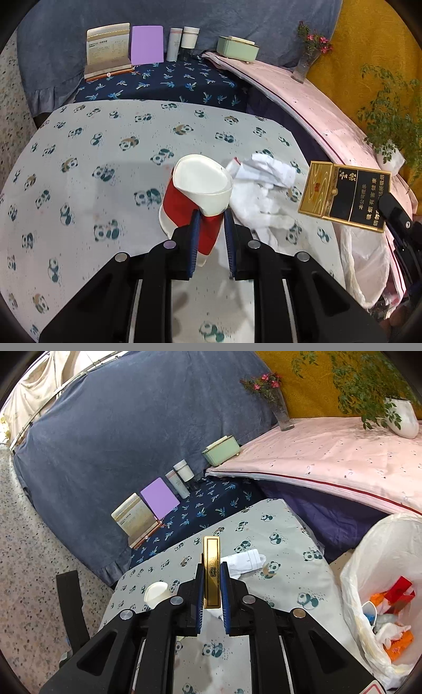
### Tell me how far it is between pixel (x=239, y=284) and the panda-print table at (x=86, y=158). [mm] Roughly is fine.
283 mm

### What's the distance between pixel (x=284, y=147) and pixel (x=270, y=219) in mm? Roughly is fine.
197 mm

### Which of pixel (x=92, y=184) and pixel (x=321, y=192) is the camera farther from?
Pixel (x=92, y=184)

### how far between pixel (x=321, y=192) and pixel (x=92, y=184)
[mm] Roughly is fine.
279 mm

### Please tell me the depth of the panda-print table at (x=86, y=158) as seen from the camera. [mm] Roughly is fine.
207 mm

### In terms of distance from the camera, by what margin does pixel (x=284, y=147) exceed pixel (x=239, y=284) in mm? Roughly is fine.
184 mm

